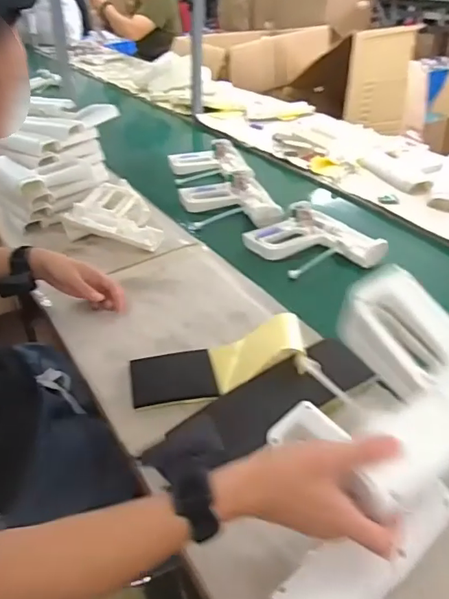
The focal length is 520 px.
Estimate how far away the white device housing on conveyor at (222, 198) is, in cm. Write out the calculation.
Edges: (178, 189), (284, 213)
Real size ≈ 24.3 cm
Size in the image = √((284 - 178)² + (213 - 189)²) = 109 px
Distance from the camera = focal length · real size / size in the image = 520 · 24.3 / 109 = 115.9 cm
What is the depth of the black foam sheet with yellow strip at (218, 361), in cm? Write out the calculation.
Edges: (131, 393), (303, 339)
Real size ≈ 25.5 cm
Size in the image = √((303 - 131)² + (393 - 339)²) = 180 px
Distance from the camera = focal length · real size / size in the image = 520 · 25.5 / 180 = 73.7 cm
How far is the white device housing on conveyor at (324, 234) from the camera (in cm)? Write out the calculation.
Edges: (241, 235), (388, 247)
Real size ≈ 28.3 cm
Size in the image = √((388 - 241)² + (247 - 235)²) = 147 px
Distance from the camera = focal length · real size / size in the image = 520 · 28.3 / 147 = 100.1 cm
